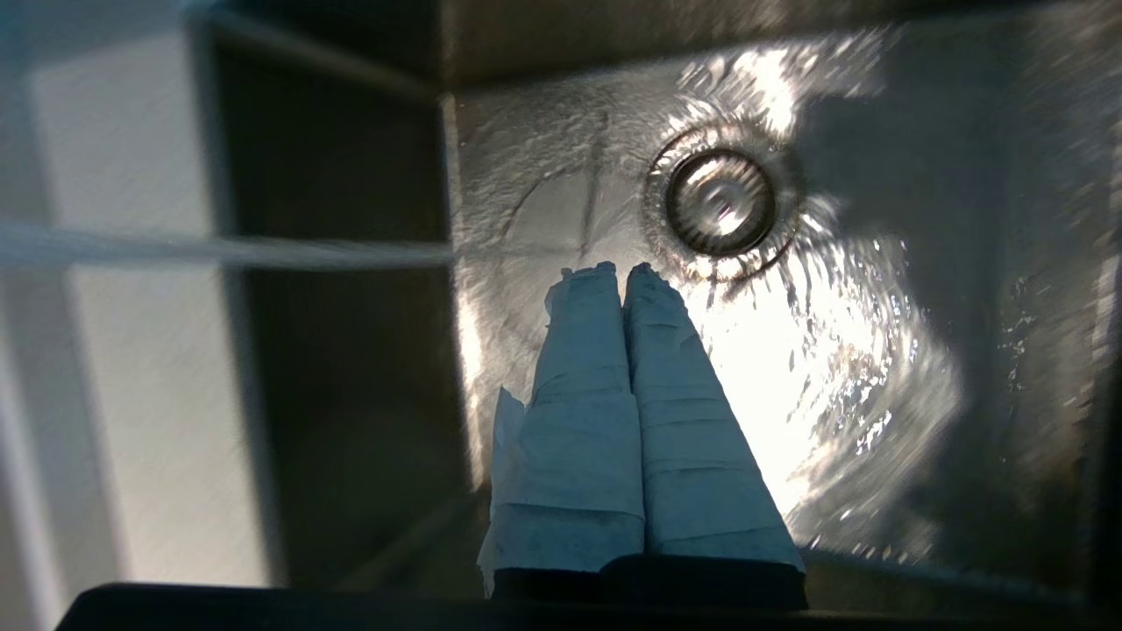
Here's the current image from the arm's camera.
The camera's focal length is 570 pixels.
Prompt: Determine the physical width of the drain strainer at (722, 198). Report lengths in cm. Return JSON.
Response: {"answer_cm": 11.6}

